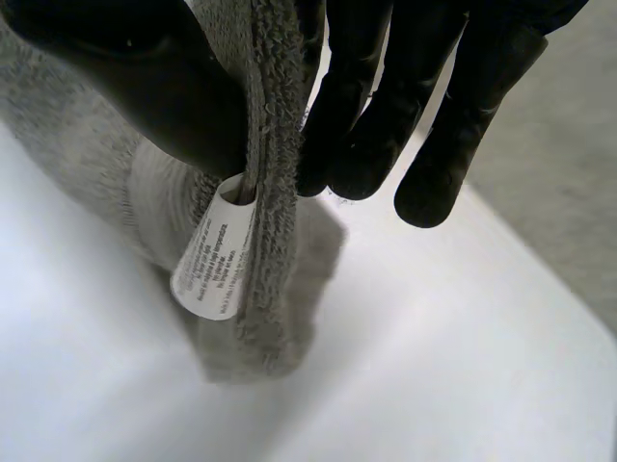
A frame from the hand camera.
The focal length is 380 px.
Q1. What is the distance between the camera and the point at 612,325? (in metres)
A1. 0.595 metres, roughly.

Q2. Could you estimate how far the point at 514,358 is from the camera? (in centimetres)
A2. 43.4 centimetres.

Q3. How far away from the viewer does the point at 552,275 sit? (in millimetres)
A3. The camera is 623 millimetres from the point at 552,275.

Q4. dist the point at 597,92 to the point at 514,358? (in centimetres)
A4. approx 39.5 centimetres

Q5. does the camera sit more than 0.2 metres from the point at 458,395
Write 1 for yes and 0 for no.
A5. 1

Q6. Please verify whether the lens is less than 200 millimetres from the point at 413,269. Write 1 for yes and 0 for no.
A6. 0

